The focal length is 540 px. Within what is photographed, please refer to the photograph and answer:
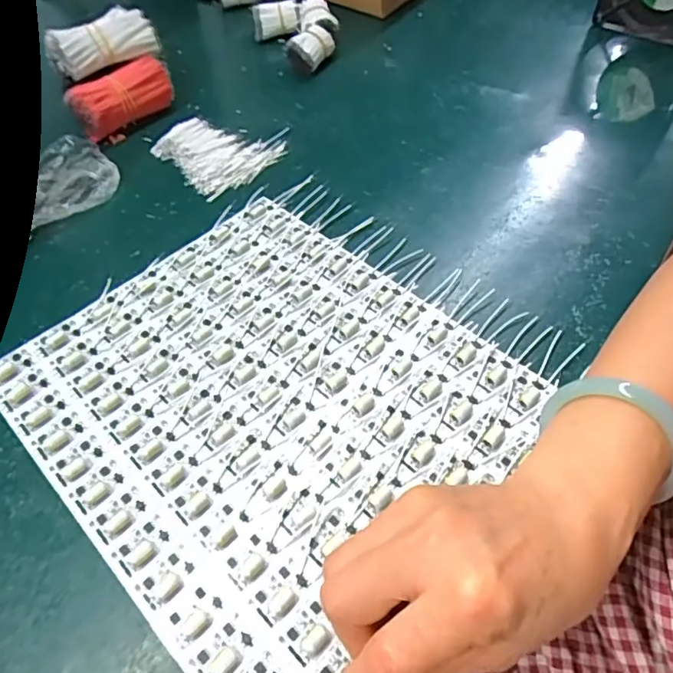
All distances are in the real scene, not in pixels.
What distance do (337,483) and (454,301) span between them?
0.152 metres

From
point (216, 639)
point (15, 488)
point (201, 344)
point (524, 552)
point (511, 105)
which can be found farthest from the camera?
point (511, 105)

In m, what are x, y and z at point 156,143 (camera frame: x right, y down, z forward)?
(-0.168, -0.180, 0.502)

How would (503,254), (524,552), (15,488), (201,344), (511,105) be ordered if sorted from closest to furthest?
(524,552) → (15,488) → (201,344) → (503,254) → (511,105)

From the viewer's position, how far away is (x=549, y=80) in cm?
54.6

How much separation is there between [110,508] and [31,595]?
0.052 metres

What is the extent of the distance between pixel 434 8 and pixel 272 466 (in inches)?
24.09

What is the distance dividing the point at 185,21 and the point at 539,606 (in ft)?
2.754

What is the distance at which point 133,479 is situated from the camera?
300 mm

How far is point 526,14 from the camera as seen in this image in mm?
643

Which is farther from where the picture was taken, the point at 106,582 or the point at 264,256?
the point at 264,256

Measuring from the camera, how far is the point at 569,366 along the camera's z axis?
33.3 centimetres

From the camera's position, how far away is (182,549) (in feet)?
0.902

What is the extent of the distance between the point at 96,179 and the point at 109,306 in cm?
15.3

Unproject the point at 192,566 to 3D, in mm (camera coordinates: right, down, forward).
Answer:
(-72, 116, 269)

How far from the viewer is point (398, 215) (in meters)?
0.428

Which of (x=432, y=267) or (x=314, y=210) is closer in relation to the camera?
(x=432, y=267)

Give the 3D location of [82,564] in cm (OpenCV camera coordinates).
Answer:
(-13.0, 11.7, 27.4)

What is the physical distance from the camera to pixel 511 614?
0.182 metres

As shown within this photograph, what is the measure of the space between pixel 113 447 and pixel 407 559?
0.635 feet

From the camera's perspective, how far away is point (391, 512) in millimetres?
224

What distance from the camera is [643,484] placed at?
0.769ft

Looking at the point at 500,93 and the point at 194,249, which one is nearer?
the point at 194,249
